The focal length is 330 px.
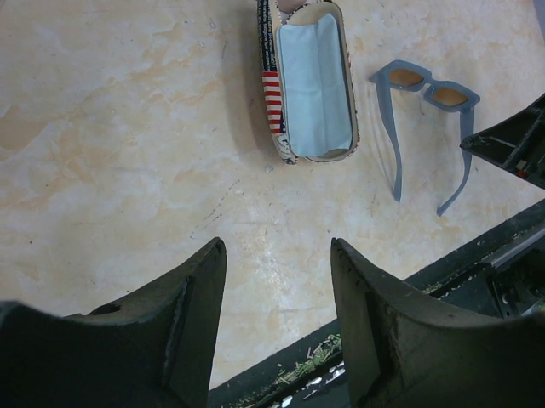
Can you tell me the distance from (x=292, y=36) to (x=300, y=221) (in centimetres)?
18.6

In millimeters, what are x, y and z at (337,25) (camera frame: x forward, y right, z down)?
(316, 58, -172)

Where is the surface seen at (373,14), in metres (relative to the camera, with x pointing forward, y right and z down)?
(0.402, 0.118, -0.232)

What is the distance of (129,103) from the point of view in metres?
0.271

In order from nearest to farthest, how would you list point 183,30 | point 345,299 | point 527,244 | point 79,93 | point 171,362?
point 171,362
point 345,299
point 79,93
point 183,30
point 527,244

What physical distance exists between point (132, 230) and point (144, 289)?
0.188 m

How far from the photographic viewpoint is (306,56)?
0.334 metres

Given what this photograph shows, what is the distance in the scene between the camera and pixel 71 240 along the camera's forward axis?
0.800 ft

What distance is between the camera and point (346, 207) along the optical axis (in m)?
0.355

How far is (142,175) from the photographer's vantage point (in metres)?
0.270

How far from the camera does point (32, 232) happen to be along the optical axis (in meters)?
0.234

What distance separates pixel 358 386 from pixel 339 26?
314mm

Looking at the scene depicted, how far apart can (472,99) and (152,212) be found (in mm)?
396

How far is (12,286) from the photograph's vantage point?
0.226 meters

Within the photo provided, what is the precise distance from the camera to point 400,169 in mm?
395

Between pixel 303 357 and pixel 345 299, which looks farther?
pixel 303 357

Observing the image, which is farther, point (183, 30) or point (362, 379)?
point (183, 30)

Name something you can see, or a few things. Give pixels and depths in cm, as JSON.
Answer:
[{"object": "light blue cloth", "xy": [315, 85], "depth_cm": 33.2}, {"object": "flag-patterned case", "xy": [271, 93], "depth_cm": 27.4}]
